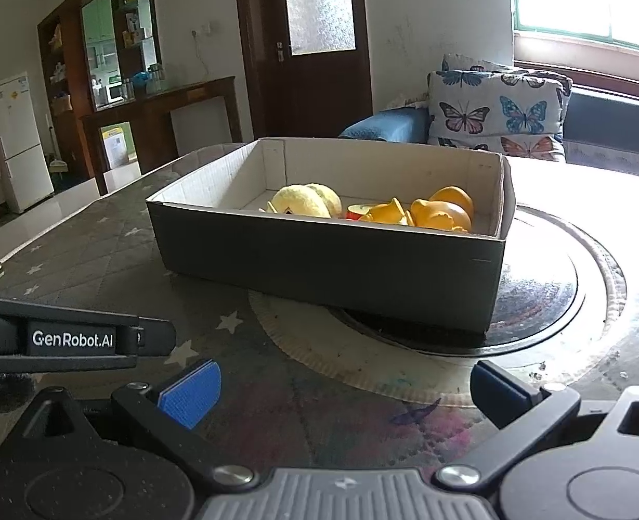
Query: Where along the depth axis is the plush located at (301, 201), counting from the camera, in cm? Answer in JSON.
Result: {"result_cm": 30.3}
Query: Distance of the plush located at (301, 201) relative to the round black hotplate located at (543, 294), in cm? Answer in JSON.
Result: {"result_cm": 20.2}
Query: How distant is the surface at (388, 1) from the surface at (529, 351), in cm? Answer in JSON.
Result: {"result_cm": 206.8}
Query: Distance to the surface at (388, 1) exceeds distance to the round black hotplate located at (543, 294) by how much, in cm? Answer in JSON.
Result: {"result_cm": 143.4}
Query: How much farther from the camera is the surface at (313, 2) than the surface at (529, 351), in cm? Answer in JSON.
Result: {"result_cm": 195.9}
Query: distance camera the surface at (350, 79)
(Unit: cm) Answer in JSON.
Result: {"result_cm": 217.6}
